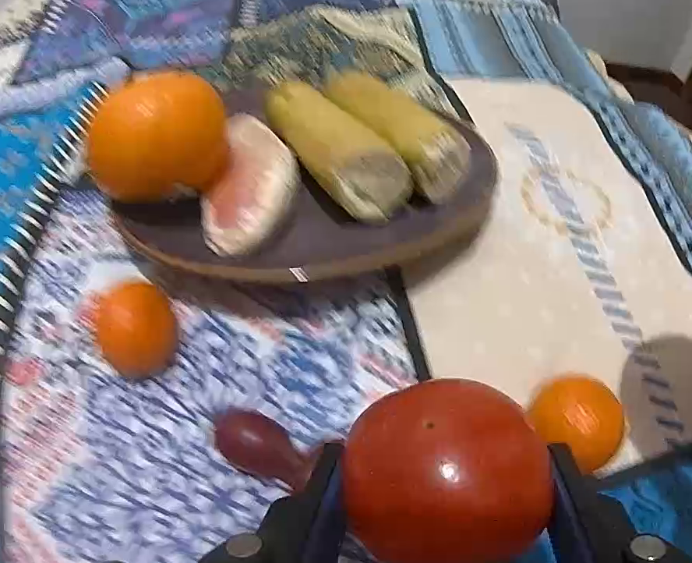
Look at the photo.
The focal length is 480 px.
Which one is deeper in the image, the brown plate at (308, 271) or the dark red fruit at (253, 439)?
The brown plate
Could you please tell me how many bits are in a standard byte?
Eight bits
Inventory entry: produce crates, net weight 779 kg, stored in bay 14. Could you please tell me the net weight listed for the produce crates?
The listed net weight is 779 kg.
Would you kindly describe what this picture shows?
A gripper holds a red tomato over a patterned cloth, with orange fruits, a dark red item and a dark plate holding a large orange fruit, a pink citrus wedge and two yellowish pieces of produce.
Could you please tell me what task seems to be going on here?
Moving a tomato with a gripper
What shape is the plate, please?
Oval
